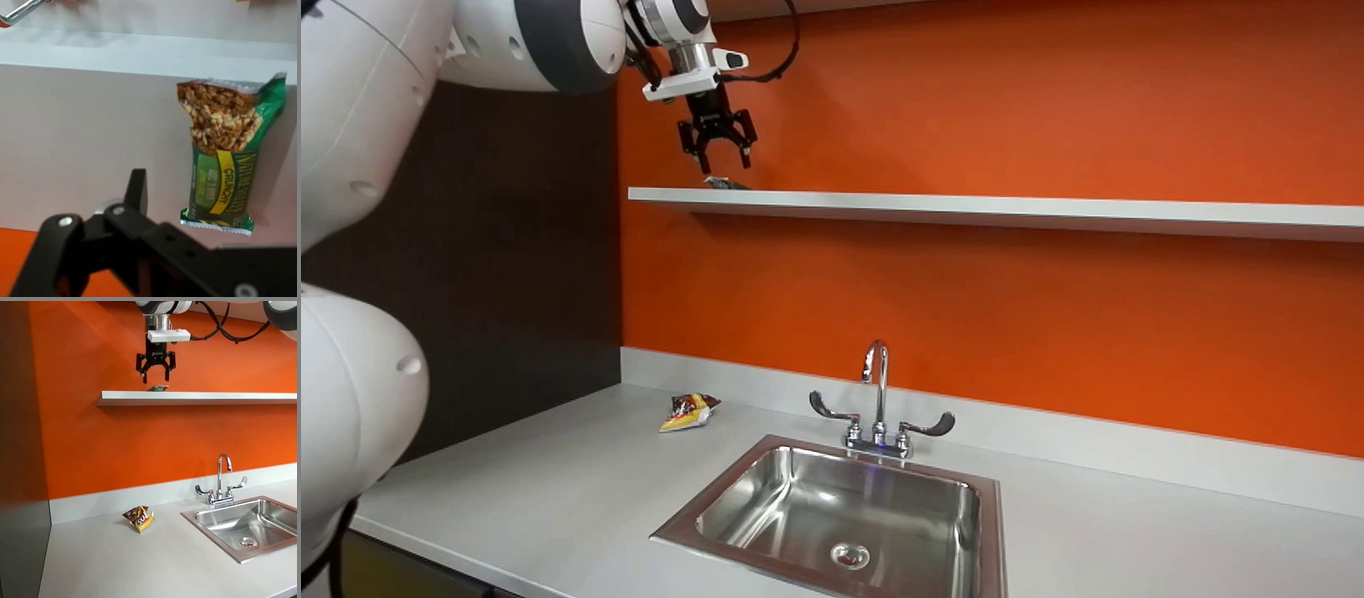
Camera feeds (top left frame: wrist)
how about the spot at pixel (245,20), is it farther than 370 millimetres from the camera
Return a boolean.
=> True
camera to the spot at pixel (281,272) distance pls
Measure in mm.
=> The spot at pixel (281,272) sits about 82 millimetres away.
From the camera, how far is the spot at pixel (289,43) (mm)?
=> It's roughly 633 millimetres from the lens.
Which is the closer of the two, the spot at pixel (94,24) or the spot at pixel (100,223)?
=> Going with the spot at pixel (100,223).
